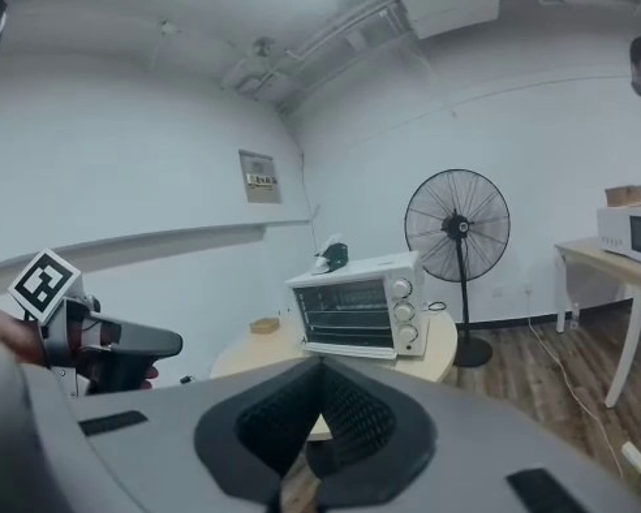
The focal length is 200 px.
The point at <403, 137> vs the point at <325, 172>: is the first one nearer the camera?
yes
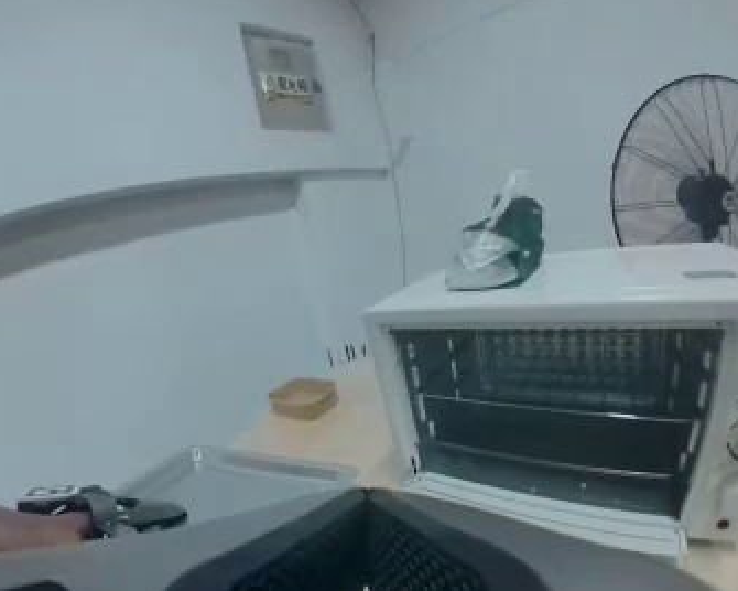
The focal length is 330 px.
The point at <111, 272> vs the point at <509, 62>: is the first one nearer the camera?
yes
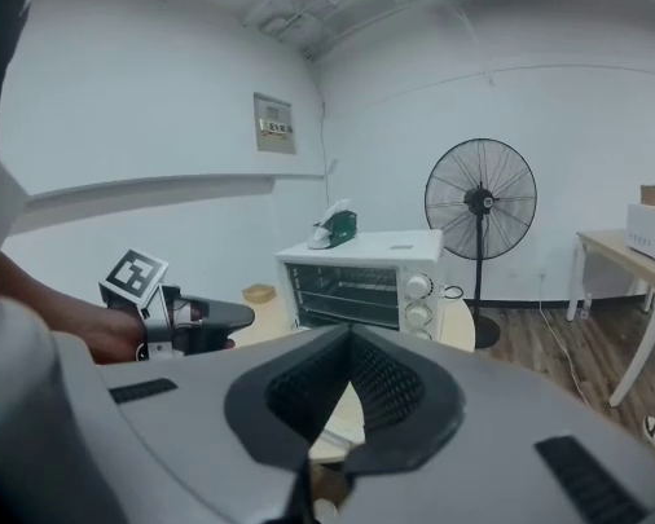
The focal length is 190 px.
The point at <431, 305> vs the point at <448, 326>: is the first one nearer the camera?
yes
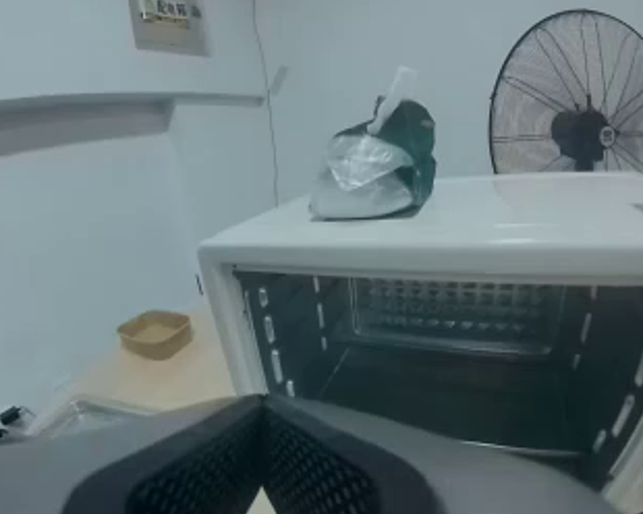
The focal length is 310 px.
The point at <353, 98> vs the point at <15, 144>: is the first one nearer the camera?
no
